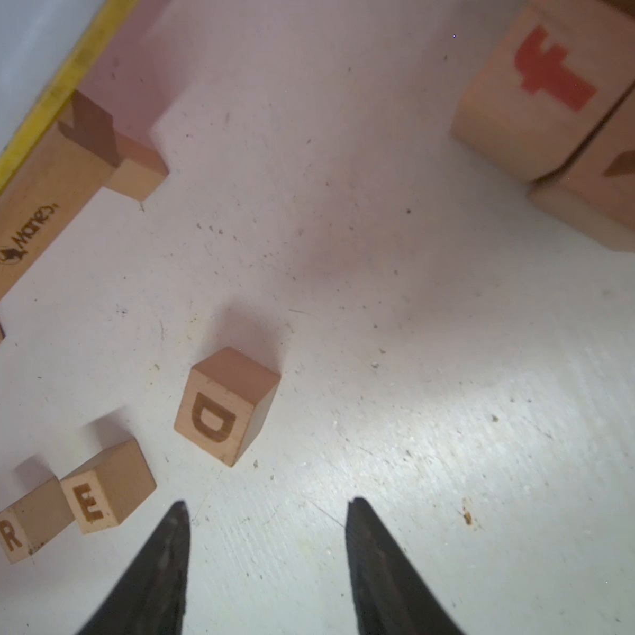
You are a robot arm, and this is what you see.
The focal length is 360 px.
camera to the small light-wood cube @ (x=231, y=387) distance pls
[m] A rough figure will do. Answer: 0.14
How far forward along the gripper's axis does the light-wood letter block @ (x=570, y=58) sit relative to the gripper's fingertips in m? A rough figure will do. Answer: 0.04
Up or down in the image to point at the light-wood letter block @ (x=570, y=58)? Answer: up
